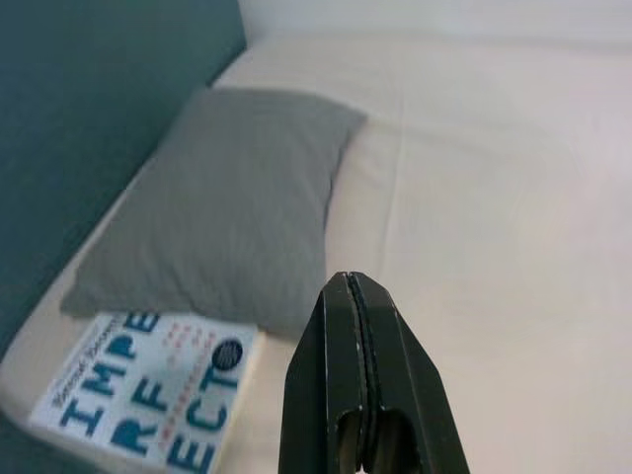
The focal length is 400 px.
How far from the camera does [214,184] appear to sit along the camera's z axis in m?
0.426

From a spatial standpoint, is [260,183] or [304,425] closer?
[304,425]

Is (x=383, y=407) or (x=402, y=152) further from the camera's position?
(x=402, y=152)

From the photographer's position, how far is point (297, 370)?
7.6cm

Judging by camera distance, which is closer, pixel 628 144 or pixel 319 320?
pixel 319 320

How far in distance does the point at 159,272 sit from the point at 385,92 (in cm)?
51.4

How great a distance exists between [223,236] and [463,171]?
1.148 ft

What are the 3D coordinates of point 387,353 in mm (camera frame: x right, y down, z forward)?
(13, 22, 75)

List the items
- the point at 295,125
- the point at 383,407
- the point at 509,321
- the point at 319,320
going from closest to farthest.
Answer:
the point at 383,407, the point at 319,320, the point at 509,321, the point at 295,125

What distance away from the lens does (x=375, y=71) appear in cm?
76.3

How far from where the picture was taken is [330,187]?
1.738 ft

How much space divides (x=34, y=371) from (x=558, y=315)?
55.4cm

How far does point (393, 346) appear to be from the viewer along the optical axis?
0.251 feet

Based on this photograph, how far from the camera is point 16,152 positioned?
17.86 inches

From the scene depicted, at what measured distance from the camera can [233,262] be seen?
0.379m

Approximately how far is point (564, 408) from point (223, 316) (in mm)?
318

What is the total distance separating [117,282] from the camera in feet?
1.334

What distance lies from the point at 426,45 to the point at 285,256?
0.633 meters

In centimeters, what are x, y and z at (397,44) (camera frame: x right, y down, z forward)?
(16.8, -38.6, 81.6)

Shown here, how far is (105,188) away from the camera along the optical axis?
0.588 meters

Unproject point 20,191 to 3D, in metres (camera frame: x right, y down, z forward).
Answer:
(-0.344, -0.050, 0.465)

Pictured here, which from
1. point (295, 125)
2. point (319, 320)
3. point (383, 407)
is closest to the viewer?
point (383, 407)

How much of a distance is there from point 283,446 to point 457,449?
2.7 cm
